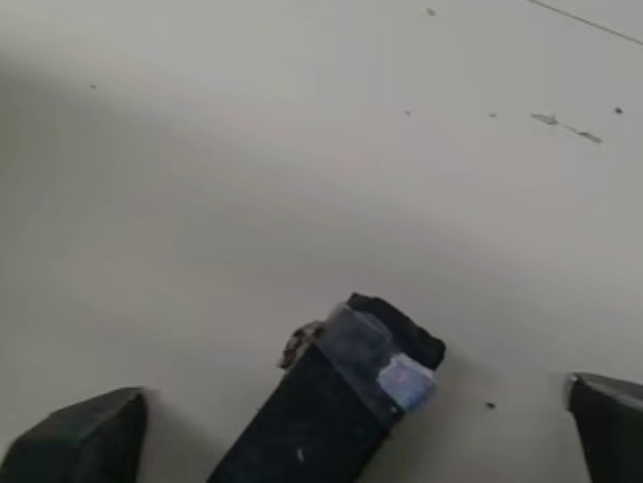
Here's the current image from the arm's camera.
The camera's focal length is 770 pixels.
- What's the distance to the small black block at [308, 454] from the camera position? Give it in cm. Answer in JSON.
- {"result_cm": 8.8}
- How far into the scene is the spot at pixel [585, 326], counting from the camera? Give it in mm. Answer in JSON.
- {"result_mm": 115}
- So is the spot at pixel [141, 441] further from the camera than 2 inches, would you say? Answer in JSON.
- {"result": true}
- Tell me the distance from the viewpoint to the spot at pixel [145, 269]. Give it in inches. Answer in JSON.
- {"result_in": 4.4}
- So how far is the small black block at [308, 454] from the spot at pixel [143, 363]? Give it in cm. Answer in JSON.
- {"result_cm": 3.0}
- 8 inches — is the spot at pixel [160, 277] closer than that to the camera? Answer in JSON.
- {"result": true}
